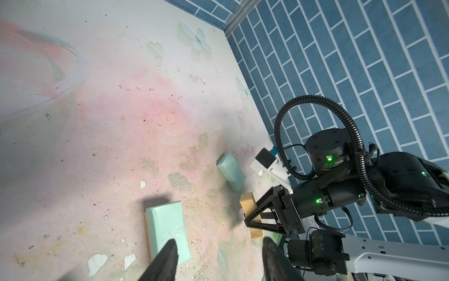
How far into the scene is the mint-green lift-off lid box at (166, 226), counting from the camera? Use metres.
0.220m

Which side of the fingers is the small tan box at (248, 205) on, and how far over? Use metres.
right: 0.059m

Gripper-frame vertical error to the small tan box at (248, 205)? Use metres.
down: 0.146m

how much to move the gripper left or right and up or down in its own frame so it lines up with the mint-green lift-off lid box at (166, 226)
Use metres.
left: 0.074m, down: 0.100m

